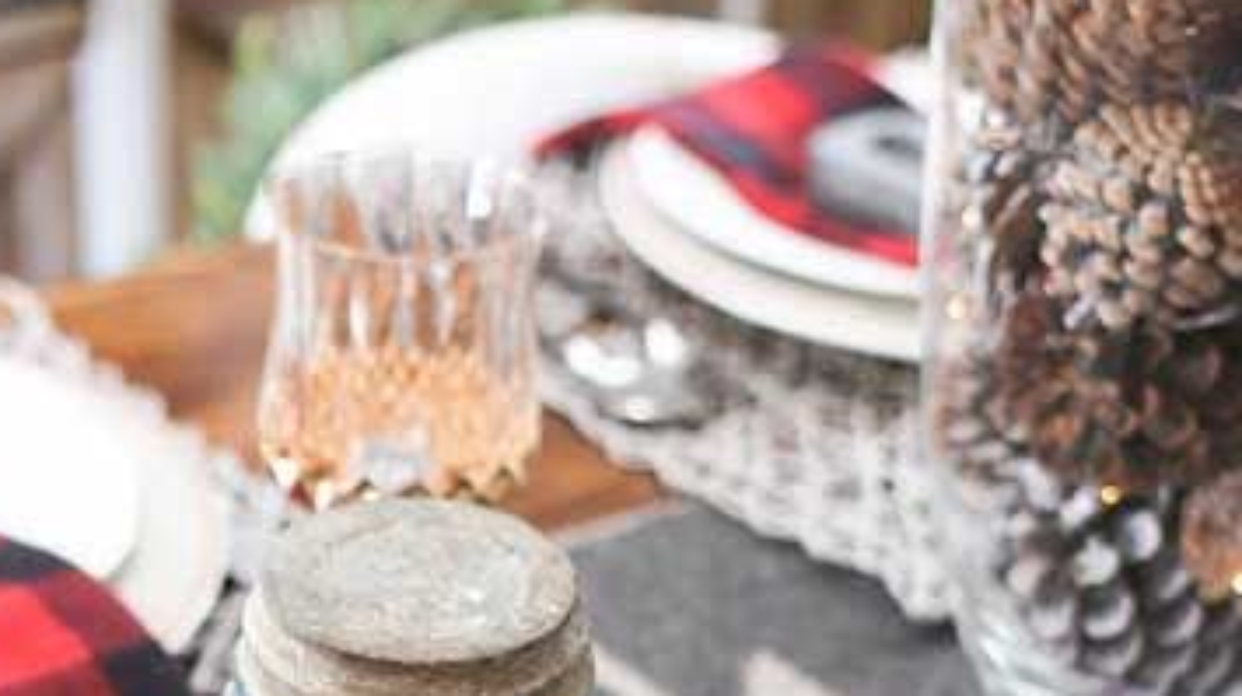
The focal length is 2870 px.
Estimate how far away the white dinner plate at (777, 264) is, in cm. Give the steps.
Opposite edges: (595, 179), (921, 347)
Real size ≈ 13.7 cm
Apparent size = √((921 - 595)² + (347 - 179)²) = 367 px
Distance = focal length · real size / apparent size = 2870 · 13.7 / 367 = 107.1 cm
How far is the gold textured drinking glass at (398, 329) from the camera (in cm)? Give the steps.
Opposite edges: (398, 153), (398, 495)
Real size ≈ 10.1 cm
Apparent size = 495 - 153 = 342 px
Distance = focal length · real size / apparent size = 2870 · 10.1 / 342 = 84.8 cm
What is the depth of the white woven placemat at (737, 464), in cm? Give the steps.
Opposite edges: (547, 366), (945, 579)
Real size ≈ 15.9 cm
Apparent size = √((945 - 547)² + (579 - 366)²) = 451 px
Distance = focal length · real size / apparent size = 2870 · 15.9 / 451 = 101.2 cm
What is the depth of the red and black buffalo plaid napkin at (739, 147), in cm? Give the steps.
Opposite edges: (545, 144), (917, 254)
Real size ≈ 15.5 cm
Apparent size = √((917 - 545)² + (254 - 144)²) = 388 px
Distance = focal length · real size / apparent size = 2870 · 15.5 / 388 = 114.7 cm
